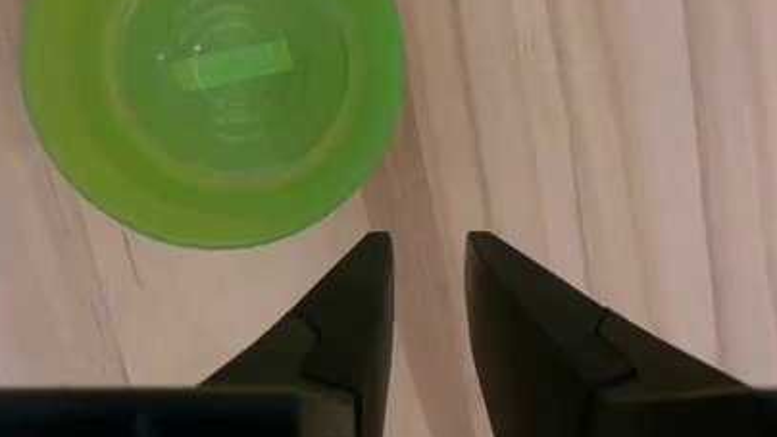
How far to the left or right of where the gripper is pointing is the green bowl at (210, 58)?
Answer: Left: 7.3 centimetres
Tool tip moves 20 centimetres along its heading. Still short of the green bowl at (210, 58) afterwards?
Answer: No
